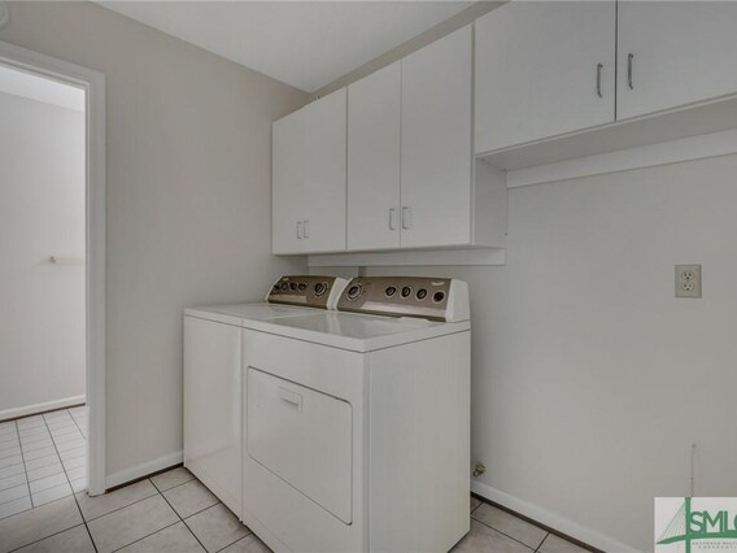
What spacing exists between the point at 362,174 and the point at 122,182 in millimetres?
1297

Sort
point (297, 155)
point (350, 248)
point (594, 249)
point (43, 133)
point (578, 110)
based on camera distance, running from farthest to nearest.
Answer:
point (43, 133) → point (297, 155) → point (350, 248) → point (594, 249) → point (578, 110)

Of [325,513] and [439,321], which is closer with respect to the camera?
[325,513]

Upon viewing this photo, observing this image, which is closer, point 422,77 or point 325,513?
point 325,513

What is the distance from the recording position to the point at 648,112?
1185 mm

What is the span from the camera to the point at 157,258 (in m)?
2.23

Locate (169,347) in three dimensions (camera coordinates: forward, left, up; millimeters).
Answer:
(2291, 1174, -416)

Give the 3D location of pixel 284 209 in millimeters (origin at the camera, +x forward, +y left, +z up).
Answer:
(2582, 557, 446)

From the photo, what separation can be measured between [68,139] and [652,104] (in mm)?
4006

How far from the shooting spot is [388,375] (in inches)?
51.6

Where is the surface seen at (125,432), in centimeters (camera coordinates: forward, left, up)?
(212, 132, -85)

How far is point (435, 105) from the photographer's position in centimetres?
170

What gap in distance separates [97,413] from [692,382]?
2661mm

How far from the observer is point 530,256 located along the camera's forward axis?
5.86ft

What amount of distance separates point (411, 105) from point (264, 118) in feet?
4.33

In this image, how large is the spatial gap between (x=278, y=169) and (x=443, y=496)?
215 centimetres

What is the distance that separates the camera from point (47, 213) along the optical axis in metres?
3.15

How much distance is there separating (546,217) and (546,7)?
2.63 feet

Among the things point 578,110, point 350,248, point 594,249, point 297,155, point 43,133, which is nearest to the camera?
point 578,110

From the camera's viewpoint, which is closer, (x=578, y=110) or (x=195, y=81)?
(x=578, y=110)

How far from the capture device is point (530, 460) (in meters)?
1.80

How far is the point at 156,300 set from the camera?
87.8 inches

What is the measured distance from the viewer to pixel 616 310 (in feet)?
5.07
